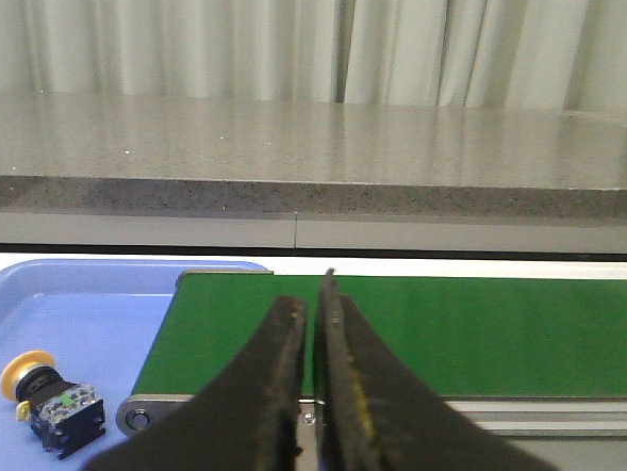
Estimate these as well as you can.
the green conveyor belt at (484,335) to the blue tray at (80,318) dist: 359 mm
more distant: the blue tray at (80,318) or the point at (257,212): the point at (257,212)
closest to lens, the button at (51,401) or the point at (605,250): the button at (51,401)
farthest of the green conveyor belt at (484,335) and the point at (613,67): the point at (613,67)
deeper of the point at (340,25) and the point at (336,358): the point at (340,25)
